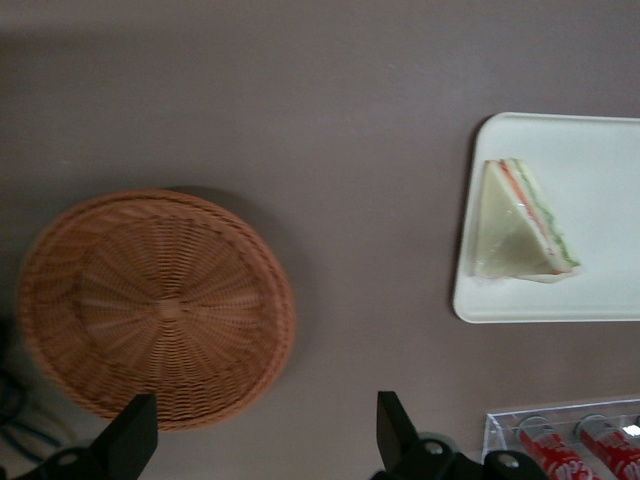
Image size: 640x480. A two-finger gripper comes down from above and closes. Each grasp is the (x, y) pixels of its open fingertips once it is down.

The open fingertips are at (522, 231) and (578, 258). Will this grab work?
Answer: Yes

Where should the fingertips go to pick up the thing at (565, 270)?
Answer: [[520, 285], [575, 221]]

